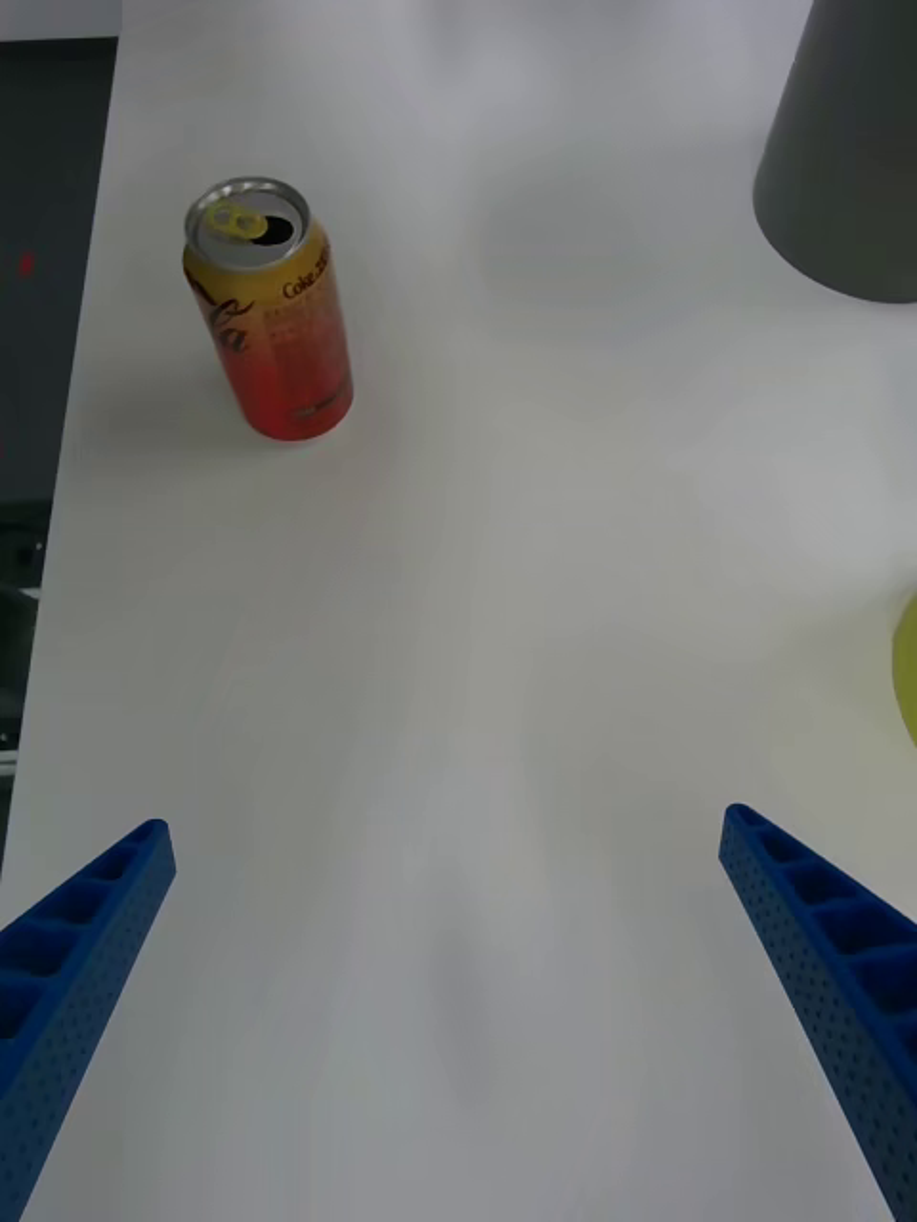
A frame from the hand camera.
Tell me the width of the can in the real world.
6cm
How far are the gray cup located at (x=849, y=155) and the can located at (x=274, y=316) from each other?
33cm
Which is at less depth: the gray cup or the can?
the can
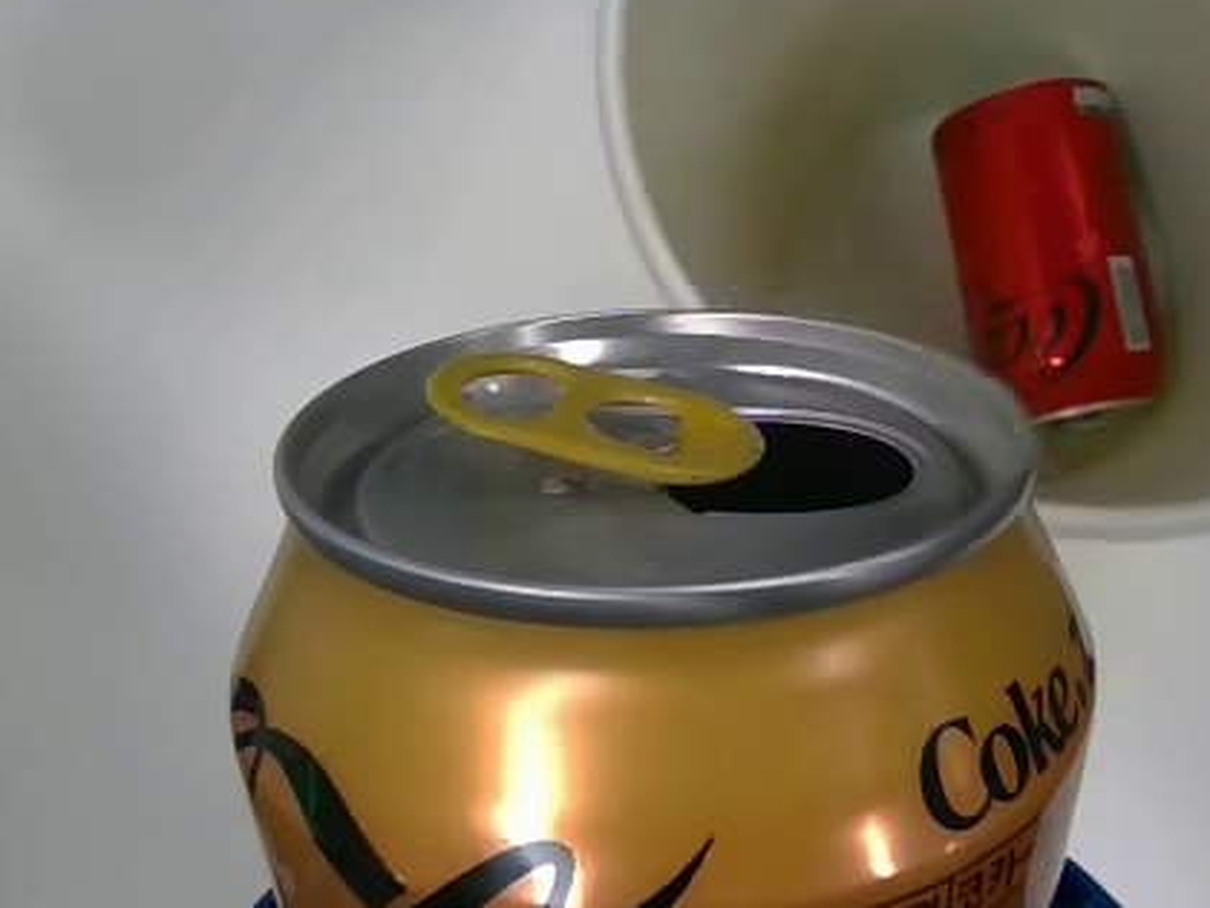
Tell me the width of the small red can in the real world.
6cm
